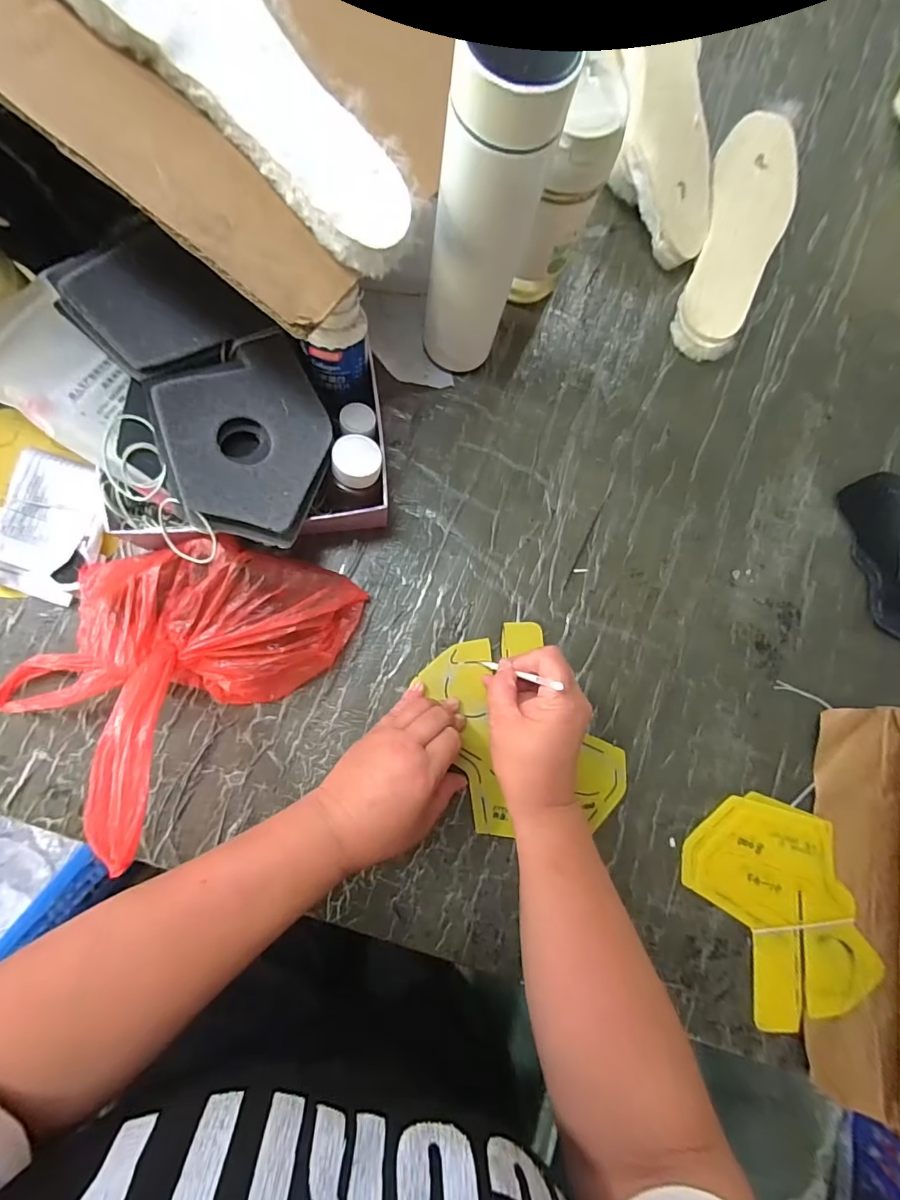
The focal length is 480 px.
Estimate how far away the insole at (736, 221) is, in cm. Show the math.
Edge pixels: (773, 111), (708, 360)
Physical span: about 25.9 cm
Span in pixels = sqrt((773 - 708)^2 + (360 - 111)^2) = 257 px
Distance from the camera = focal length * physical span / span in pixels = 480 * 25.9 / 257 = 48.4 cm
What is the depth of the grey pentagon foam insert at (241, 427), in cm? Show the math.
Edge pixels: (210, 368), (286, 548)
Physical span: about 13.8 cm
Span in pixels = sqrt((286 - 210)^2 + (548 - 368)^2) = 195 px
Distance from the camera = focal length * physical span / span in pixels = 480 * 13.8 / 195 = 34.0 cm
